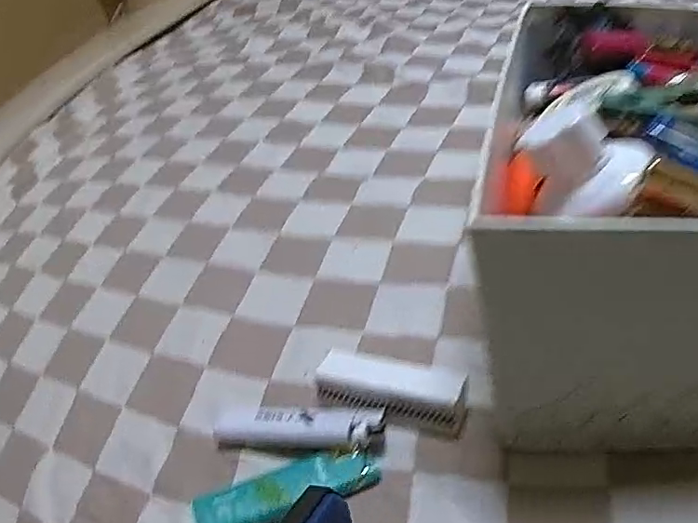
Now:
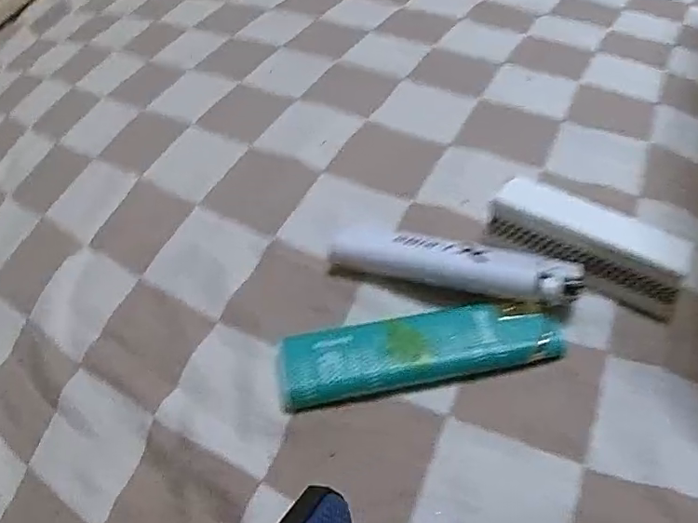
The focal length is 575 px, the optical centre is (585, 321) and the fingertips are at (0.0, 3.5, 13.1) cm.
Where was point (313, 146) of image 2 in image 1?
[196, 346]
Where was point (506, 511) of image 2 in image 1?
out of view
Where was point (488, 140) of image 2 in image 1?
[322, 314]
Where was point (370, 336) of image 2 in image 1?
[246, 490]
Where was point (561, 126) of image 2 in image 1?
[378, 288]
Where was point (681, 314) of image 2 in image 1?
[470, 428]
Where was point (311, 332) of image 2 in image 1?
[210, 493]
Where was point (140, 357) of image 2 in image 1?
out of view
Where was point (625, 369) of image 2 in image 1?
[427, 481]
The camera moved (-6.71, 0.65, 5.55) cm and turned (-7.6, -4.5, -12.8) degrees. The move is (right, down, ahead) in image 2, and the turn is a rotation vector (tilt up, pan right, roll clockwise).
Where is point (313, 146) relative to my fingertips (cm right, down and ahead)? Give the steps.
Match in image 1: (196, 346)
Lens distortion: too large to triangulate
Depth ≈ 20.4 cm
Right of the camera ≈ -10.9 cm
Down from the camera ≈ -7.0 cm
Offset = (right, down, depth) − fingertips = (-10.9, -7.0, 20.4) − (0.0, 3.5, 13.1) = (-10.9, -10.5, 7.3) cm
Between the fingers? no
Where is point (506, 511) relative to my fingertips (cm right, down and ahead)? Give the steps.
Match in image 1: out of view, so can't triangulate
Depth ≈ 13.9 cm
Right of the camera ≈ -2.0 cm
Down from the camera ≈ 4.8 cm
Offset = (right, down, depth) − fingertips = (-2.0, 4.8, 13.9) − (0.0, 3.5, 13.1) = (-2.0, 1.3, 0.8) cm
Between the fingers? maybe
